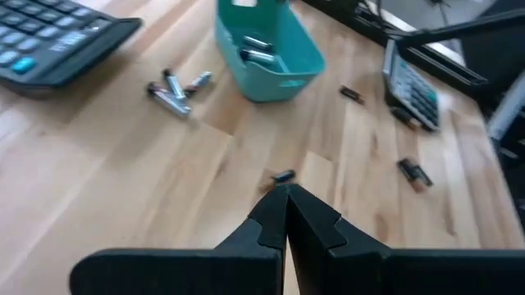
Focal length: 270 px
Operator: The dark calculator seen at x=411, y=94 would fall on which page of a book spread, right or left, if the image is printed mirrored?
A) right
B) left
Robot: B)
Operator: Because of the dark calculator, which side of the frame is the safe lane, left or right?
A) left
B) right
Robot: A)
